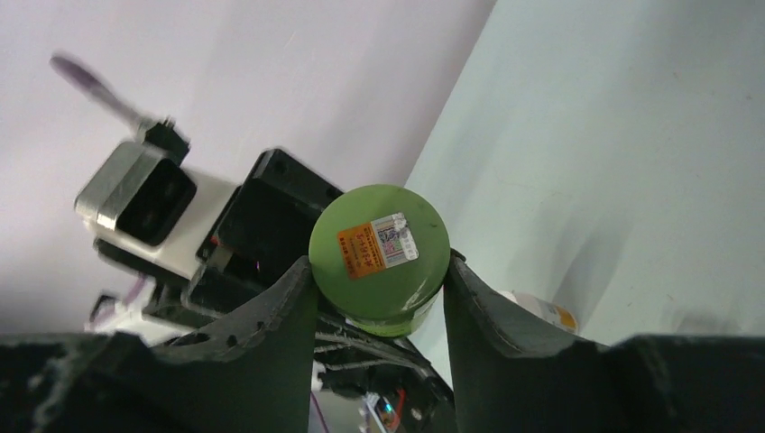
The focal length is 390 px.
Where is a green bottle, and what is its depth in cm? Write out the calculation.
Pixel: (378, 248)
Opposite edges: (347, 318), (410, 191)
Apparent size = √((410 − 347)² + (318 − 191)²) = 142 px
True size ≈ 4.8 cm
Depth = focal length × true size ÷ apparent size = 390 × 4.8 ÷ 142 = 13.2 cm
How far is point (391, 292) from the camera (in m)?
0.124
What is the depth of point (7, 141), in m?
0.593
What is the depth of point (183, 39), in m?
0.645
